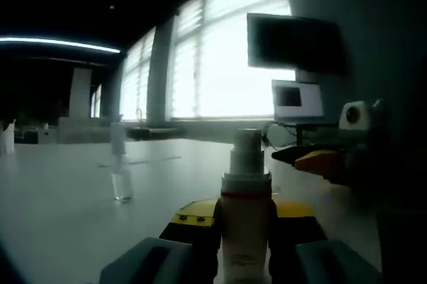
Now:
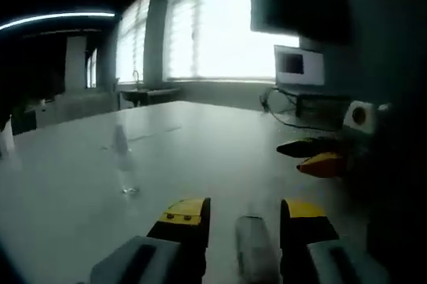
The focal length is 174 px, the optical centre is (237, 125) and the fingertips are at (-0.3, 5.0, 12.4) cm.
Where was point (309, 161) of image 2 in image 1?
[304, 157]
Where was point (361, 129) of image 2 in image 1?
[356, 127]
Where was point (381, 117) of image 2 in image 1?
[375, 113]
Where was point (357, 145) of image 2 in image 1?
[354, 144]
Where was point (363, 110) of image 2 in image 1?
[357, 109]
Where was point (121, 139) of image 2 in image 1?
[119, 144]
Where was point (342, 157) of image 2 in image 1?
[337, 153]
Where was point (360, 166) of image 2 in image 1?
[357, 163]
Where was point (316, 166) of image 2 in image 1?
[312, 162]
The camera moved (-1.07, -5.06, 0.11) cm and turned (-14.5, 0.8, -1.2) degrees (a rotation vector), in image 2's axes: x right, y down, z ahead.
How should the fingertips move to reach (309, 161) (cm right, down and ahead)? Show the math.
In image 1: (304, 157)
Lens distortion: small
With the camera's turn undone = (304, 157) rotated by (14.5, -0.8, 1.2) degrees = (300, 114)
Parallax in y = 114 − 161 = -47 px
Pixels from centre = 114 − 125 = -11 px
Depth = (focal length × move down − pixels from centre × move ahead) / parallax = (174 × (-5.06) − (-11) × 0.11) / (-47) = (-880.44 − (-1.21)) / (-47) = -879.23 / (-47) = 18.7 cm
Right of the camera ≈ 8.4 cm
Down from the camera ≈ 4.2 cm
From the fingertips = (right, down, depth) − fingertips = (8.4, 4.2, 18.7) − (-0.3, 5.0, 12.4) = (8.7, -0.8, 6.3) cm
Would the fingertips close on that exact spot? no
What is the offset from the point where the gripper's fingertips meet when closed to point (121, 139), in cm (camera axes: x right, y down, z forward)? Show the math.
In image 1: (119, 144)
Lens distortion: significant, but it mostly cancels in the depth
With the camera's turn undone = (119, 144) rotated by (14.5, -0.8, 1.2) degrees = (115, 97)
Parallax in y = 97 − 139 = -42 px
Pixels from centre = 97 − 125 = -28 px
Depth = (focal length × move down − pixels from centre × move ahead) / parallax = (174 × (-5.06) − (-28) × 0.11) / (-42) = (-880.44 − (-3.08)) / (-42) = -877.36 / (-42) = 20.9 cm
Right of the camera ≈ -16.6 cm
Down from the camera ≈ 2.1 cm
From the fingertips = (right, down, depth) − fingertips = (-16.6, 2.1, 20.9) − (-0.3, 5.0, 12.4) = (-16.3, -2.9, 8.5) cm
Would the fingertips close on that exact spot? no
